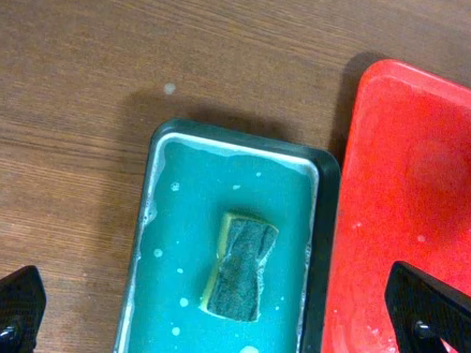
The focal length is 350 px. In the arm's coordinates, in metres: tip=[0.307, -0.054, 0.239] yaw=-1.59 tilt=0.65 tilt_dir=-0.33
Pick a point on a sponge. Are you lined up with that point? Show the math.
Sponge: at (240, 267)
Spot straight below the gripper: (157, 234)
Offset right in the picture ≈ 0.079 m
Offset up in the picture ≈ -0.029 m
Picture right, in the arm's axes = (cos(yaw), sin(yaw)) = (cos(-1.59), sin(-1.59)) = (-0.019, -1.000)
Picture up, in the arm's axes = (-sin(yaw), cos(yaw)) = (1.000, -0.019)
Move = offset right × picture right + offset up × picture up = 0.079 × (-0.019, -1.000) + (-0.029) × (1.000, -0.019) = (-0.031, -0.078) m
Target = tip + move = (0.307, -0.054) + (-0.031, -0.078) = (0.276, -0.132) m
Length of the move = √((-0.031)² + (-0.078)²) = 0.084 m
Lined up (within 0.02 m)? 0.084 ≥ 0.02, so no
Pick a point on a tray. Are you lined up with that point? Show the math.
Tray: at (186, 214)
Spot straight below the gripper: (157, 234)
Offset right in the picture ≈ 0.027 m
Offset up in the picture ≈ 0.020 m
Picture right, in the arm's axes = (cos(yaw), sin(yaw)) = (cos(-1.59), sin(-1.59)) = (-0.019, -1.000)
Picture up, in the arm's axes = (-sin(yaw), cos(yaw)) = (1.000, -0.019)
Move = offset right × picture right + offset up × picture up = 0.027 × (-0.019, -1.000) + 0.020 × (1.000, -0.019) = (0.019, -0.027) m
Target = tip + move = (0.307, -0.054) + (0.019, -0.027) = (0.326, -0.081) m
Length of the move = √(0.019² + (-0.027)²) = 0.033 m
Lined up (within 0.02 m)? 0.033 ≥ 0.02, so no
